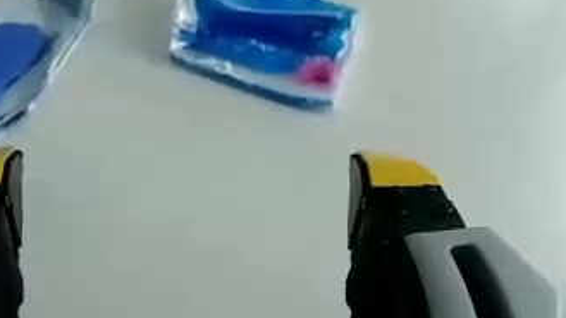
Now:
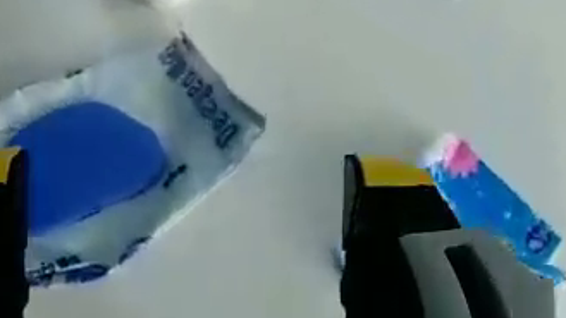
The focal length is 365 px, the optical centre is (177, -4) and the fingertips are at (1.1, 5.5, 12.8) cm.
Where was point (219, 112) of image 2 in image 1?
out of view
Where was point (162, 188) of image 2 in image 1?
[49, 51]
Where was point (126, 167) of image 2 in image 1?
[23, 50]
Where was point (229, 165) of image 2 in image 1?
[82, 20]
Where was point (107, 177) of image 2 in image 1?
[13, 60]
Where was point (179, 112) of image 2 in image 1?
[48, 11]
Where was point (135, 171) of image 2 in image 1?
[29, 49]
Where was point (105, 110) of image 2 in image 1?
[3, 26]
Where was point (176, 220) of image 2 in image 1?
[62, 63]
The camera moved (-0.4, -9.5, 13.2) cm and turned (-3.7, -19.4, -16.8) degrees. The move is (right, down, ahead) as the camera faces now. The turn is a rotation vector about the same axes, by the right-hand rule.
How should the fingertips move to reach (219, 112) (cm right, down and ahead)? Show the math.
Same point in image 1: out of view, so can't triangulate
Depth ≈ 19.4 cm
Right of the camera ≈ 2.3 cm
Down from the camera ≈ 6.4 cm
Offset = (right, down, depth) - fingertips = (2.3, 6.4, 19.4) - (1.1, 5.5, 12.8) = (1.2, 0.9, 6.6) cm
Between the fingers? no
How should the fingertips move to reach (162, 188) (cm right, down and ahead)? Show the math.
Same point in image 1: (49, 51)
Lens distortion: too large to triangulate
Depth ≈ 17.6 cm
Right of the camera ≈ -0.8 cm
Down from the camera ≈ 10.3 cm
Offset = (right, down, depth) - fingertips = (-0.8, 10.3, 17.6) - (1.1, 5.5, 12.8) = (-1.9, 4.8, 4.8) cm
Between the fingers? no
